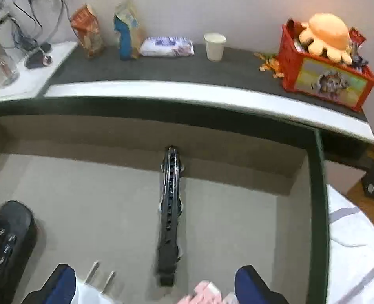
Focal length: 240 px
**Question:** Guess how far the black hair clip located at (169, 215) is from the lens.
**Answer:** The black hair clip located at (169, 215) sits about 14.7cm away.

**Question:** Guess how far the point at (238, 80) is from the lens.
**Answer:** The point at (238, 80) sits about 77.0cm away.

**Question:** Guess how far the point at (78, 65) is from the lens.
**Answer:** The point at (78, 65) sits about 85.2cm away.

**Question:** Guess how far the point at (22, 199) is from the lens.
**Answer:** The point at (22, 199) sits about 16.7cm away.

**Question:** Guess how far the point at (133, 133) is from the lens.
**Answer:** The point at (133, 133) sits about 17.4cm away.

